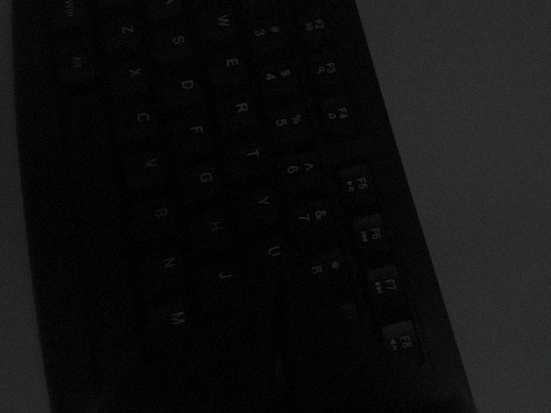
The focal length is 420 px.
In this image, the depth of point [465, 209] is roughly 17.8 cm.
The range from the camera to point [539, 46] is 19.2 cm.
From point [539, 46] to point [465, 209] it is 8.4 cm.
